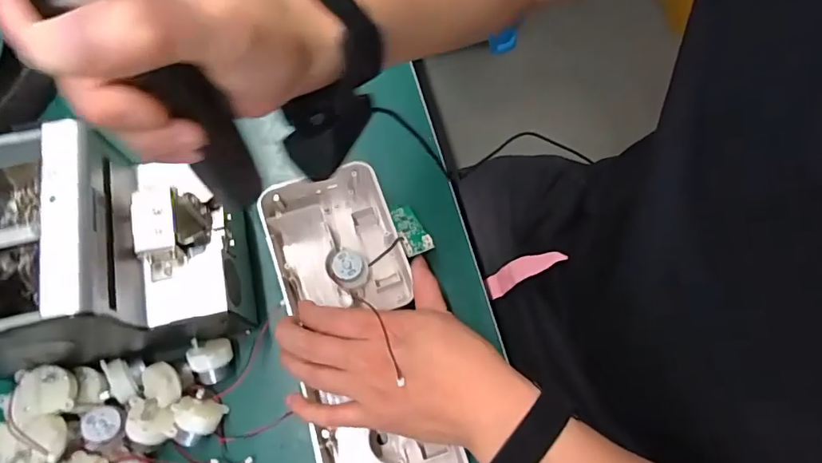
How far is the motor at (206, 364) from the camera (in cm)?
38.4
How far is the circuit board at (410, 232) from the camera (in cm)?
41.1
